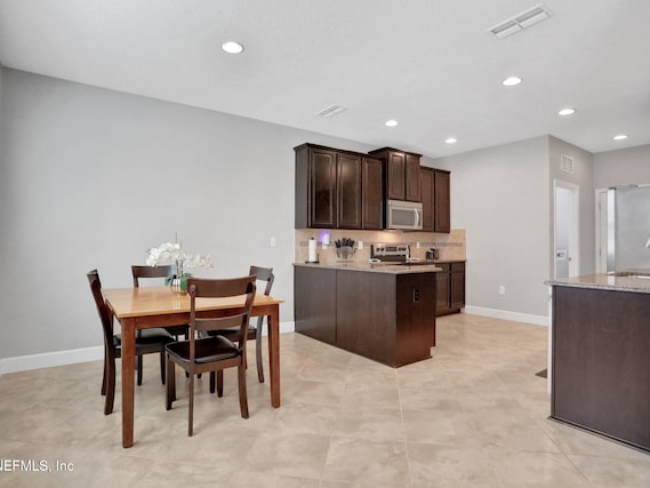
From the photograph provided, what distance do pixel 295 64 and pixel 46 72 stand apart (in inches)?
83.2

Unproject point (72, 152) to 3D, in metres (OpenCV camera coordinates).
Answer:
(-2.24, -0.81, 3.40)

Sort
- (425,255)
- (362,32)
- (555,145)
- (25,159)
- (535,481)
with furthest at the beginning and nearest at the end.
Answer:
(425,255) → (555,145) → (25,159) → (362,32) → (535,481)

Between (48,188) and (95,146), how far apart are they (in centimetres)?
54

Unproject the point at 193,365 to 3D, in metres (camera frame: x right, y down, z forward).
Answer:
(-0.73, 0.67, 2.13)

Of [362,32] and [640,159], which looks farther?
[640,159]

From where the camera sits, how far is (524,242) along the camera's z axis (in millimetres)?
5361

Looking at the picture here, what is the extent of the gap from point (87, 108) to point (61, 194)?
83cm

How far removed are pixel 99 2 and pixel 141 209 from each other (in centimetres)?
186

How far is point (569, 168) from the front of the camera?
5615 millimetres

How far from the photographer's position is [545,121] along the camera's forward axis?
15.1 feet

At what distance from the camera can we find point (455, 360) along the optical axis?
360 cm

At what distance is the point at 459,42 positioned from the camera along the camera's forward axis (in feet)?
9.21

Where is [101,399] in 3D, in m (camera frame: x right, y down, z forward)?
(-1.53, 1.06, 2.61)

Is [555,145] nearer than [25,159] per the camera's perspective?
No

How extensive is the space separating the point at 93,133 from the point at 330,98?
2246 mm

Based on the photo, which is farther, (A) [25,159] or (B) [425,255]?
(B) [425,255]

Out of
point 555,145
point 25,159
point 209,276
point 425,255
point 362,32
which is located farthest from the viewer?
point 425,255

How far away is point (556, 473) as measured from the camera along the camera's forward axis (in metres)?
1.86

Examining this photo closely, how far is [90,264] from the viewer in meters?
3.47

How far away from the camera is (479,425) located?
91.6 inches

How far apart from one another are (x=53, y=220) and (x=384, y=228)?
3.75 m

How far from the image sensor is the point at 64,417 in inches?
91.6
